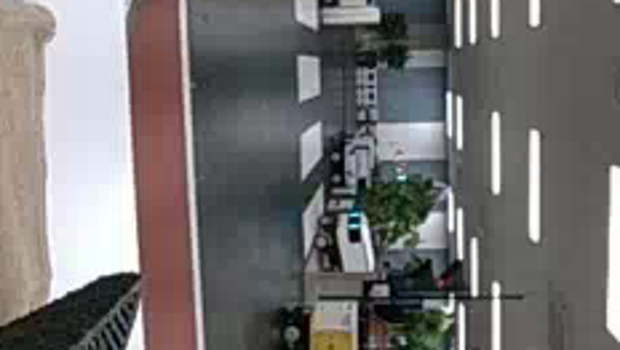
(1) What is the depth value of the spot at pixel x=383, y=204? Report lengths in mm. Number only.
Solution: 9492
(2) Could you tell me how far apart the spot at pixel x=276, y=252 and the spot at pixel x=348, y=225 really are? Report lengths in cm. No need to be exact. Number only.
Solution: 248
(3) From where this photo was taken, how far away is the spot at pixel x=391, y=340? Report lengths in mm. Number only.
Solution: 13260
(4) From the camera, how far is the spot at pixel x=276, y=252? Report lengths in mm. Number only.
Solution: 5477
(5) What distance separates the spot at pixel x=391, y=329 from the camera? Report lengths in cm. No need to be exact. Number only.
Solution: 1348
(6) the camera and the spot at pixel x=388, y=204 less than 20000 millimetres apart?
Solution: yep
